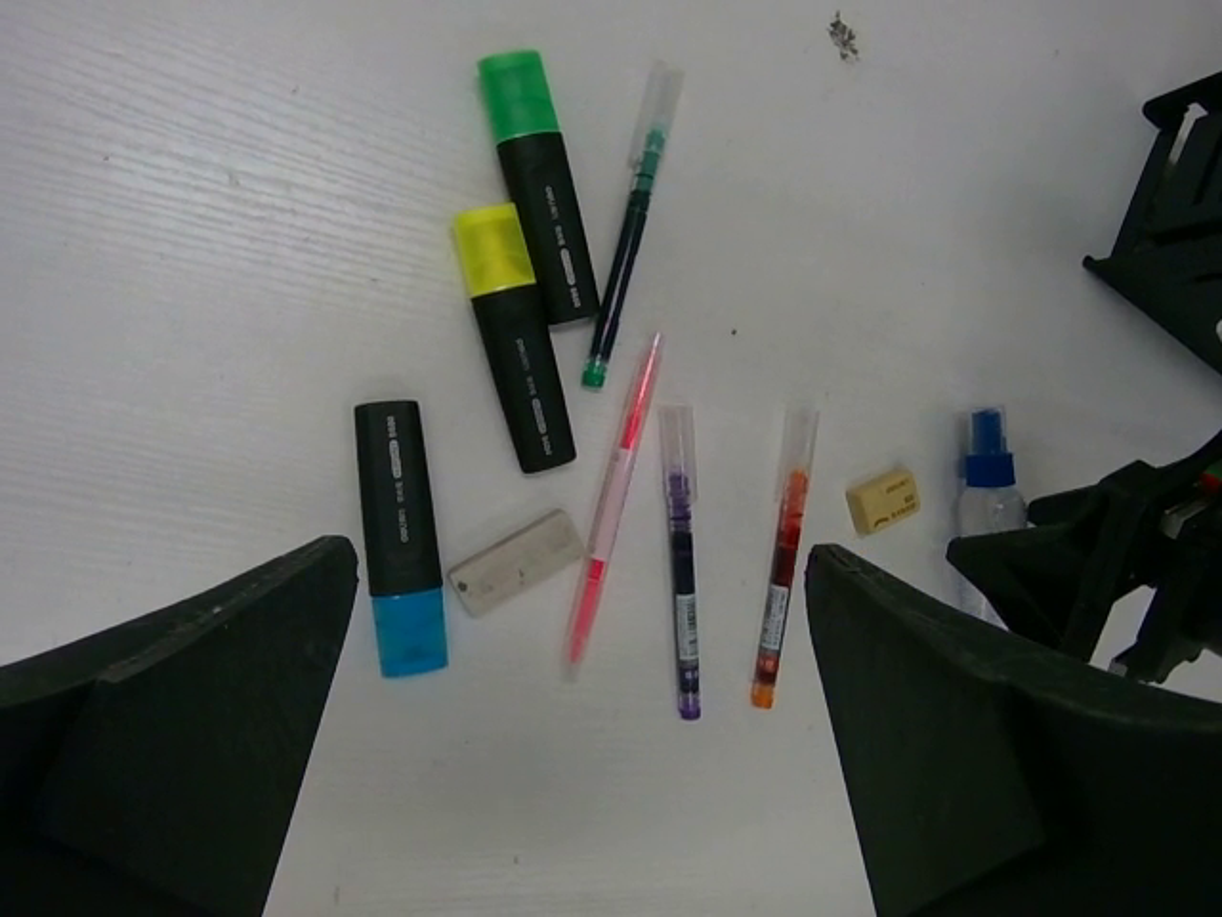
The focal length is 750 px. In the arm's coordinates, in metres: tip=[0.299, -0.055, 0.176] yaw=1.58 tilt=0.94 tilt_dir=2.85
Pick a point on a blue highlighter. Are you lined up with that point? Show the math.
Blue highlighter: at (396, 497)
Spot straight below the gripper: (442, 510)
Offset right in the picture ≈ -0.019 m
Offset up in the picture ≈ 0.006 m
Picture right, in the arm's axes = (cos(yaw), sin(yaw)) = (cos(1.58), sin(1.58)) = (-0.009, 1.000)
Picture up, in the arm's axes = (-sin(yaw), cos(yaw)) = (-1.000, -0.009)
Move = offset right × picture right + offset up × picture up = -0.019 × (-0.009, 1.000) + 0.006 × (-1.000, -0.009) = (-0.006, -0.019) m
Goal = tip + move = (0.299, -0.055) + (-0.006, -0.019) = (0.293, -0.074) m
Distance to move = √((-0.006)² + (-0.019)²) = 0.01992 m
Lined up (within 0.02 m)? 0.01992 < 0.02, so yes
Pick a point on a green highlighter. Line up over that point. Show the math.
Green highlighter: at (531, 153)
Spot straight below the gripper: (442, 510)
Offset right in the picture ≈ 0.030 m
Offset up in the picture ≈ 0.139 m
Picture right, in the arm's axes = (cos(yaw), sin(yaw)) = (cos(1.58), sin(1.58)) = (-0.009, 1.000)
Picture up, in the arm's axes = (-sin(yaw), cos(yaw)) = (-1.000, -0.009)
Move = offset right × picture right + offset up × picture up = 0.030 × (-0.009, 1.000) + 0.139 × (-1.000, -0.009) = (-0.139, 0.029) m
Goal = tip + move = (0.299, -0.055) + (-0.139, 0.029) = (0.160, -0.026) m
Distance to move = √((-0.139)² + 0.029²) = 0.142 m
Lined up before moving (within 0.02 m)? 0.142 ≥ 0.02, so no
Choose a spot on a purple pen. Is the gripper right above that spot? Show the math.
Purple pen: at (676, 425)
Spot straight below the gripper: (442, 510)
Offset right in the picture ≈ 0.101 m
Offset up in the picture ≈ 0.036 m
Picture right, in the arm's axes = (cos(yaw), sin(yaw)) = (cos(1.58), sin(1.58)) = (-0.009, 1.000)
Picture up, in the arm's axes = (-sin(yaw), cos(yaw)) = (-1.000, -0.009)
Move = offset right × picture right + offset up × picture up = 0.101 × (-0.009, 1.000) + 0.036 × (-1.000, -0.009) = (-0.037, 0.101) m
Goal = tip + move = (0.299, -0.055) + (-0.037, 0.101) = (0.262, 0.046) m
Distance to move = √((-0.037)² + 0.101²) = 0.108 m
Lined up (within 0.02 m)? 0.108 ≥ 0.02, so no
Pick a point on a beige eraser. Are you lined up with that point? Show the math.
Beige eraser: at (888, 497)
Spot straight below the gripper: (442, 510)
Offset right in the picture ≈ 0.209 m
Offset up in the picture ≈ 0.003 m
Picture right, in the arm's axes = (cos(yaw), sin(yaw)) = (cos(1.58), sin(1.58)) = (-0.009, 1.000)
Picture up, in the arm's axes = (-sin(yaw), cos(yaw)) = (-1.000, -0.009)
Move = offset right × picture right + offset up × picture up = 0.209 × (-0.009, 1.000) + 0.003 × (-1.000, -0.009) = (-0.005, 0.209) m
Goal = tip + move = (0.299, -0.055) + (-0.005, 0.209) = (0.294, 0.154) m
Distance to move = √((-0.005)² + 0.209²) = 0.209 m
Lined up (within 0.02 m)? 0.209 ≥ 0.02, so no
